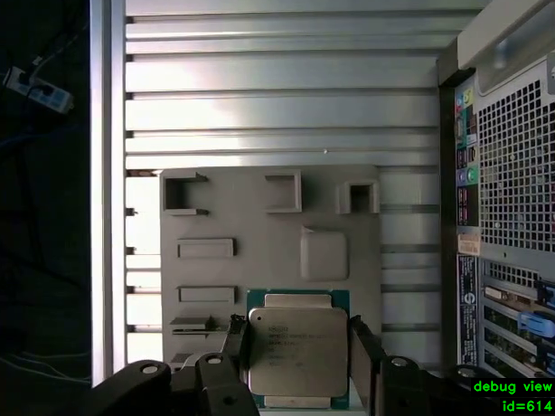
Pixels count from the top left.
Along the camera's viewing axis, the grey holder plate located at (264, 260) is 0.35m out.
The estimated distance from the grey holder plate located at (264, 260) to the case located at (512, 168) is 0.22m.
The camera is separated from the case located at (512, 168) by 0.26m.
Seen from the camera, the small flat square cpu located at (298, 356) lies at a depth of 0.15m.
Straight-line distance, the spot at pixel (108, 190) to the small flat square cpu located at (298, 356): 0.30m.
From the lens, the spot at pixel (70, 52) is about 1.22m away.
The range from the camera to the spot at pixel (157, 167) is 0.37m.
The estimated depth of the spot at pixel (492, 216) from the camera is 0.29m.
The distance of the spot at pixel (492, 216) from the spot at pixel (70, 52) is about 1.40m.
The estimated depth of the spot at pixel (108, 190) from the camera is 0.37m.
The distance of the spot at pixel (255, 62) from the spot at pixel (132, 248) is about 0.23m.
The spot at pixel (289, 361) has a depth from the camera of 0.15m.
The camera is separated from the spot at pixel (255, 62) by 0.37m.
